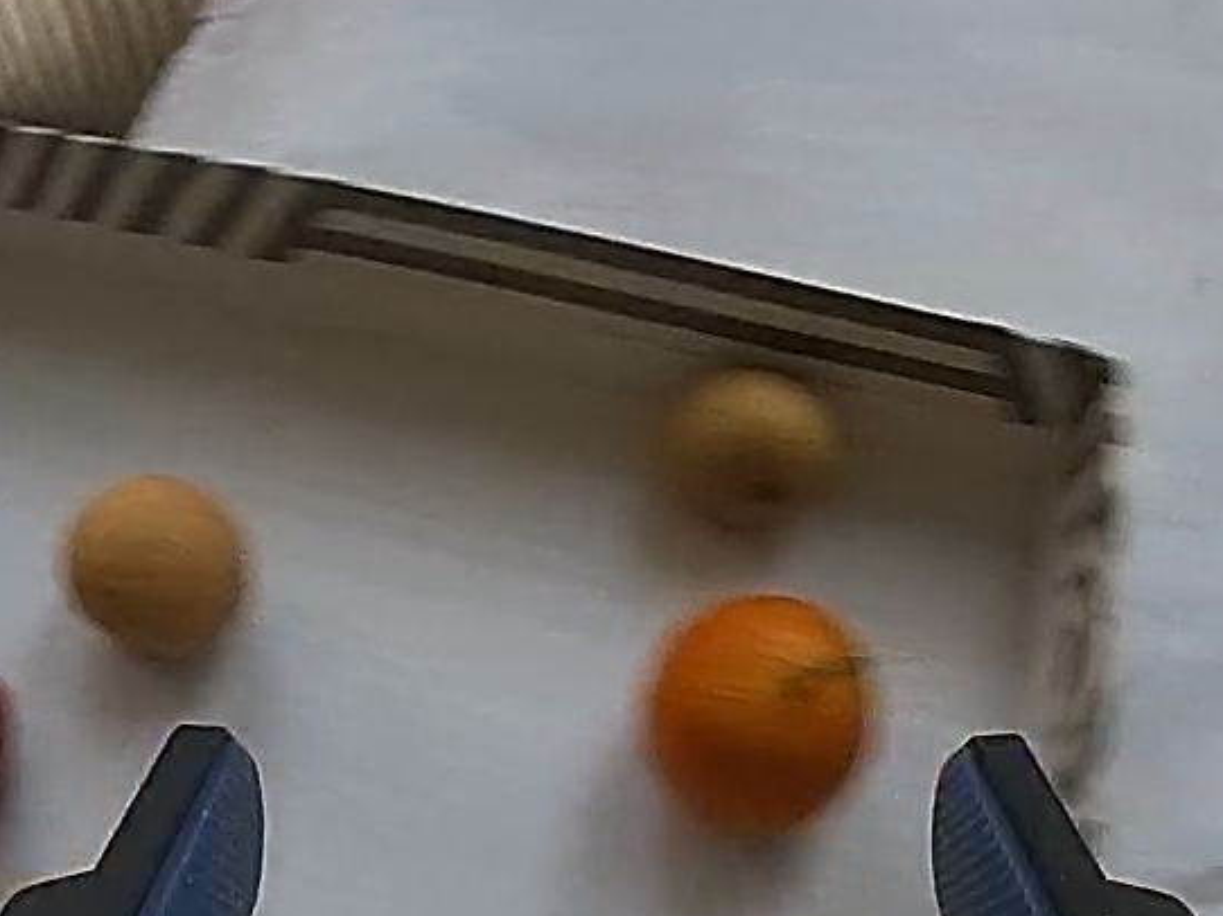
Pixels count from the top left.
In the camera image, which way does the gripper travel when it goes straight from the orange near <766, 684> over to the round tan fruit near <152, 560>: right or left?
Left.
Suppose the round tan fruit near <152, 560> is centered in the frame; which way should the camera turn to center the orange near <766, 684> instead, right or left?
Right.
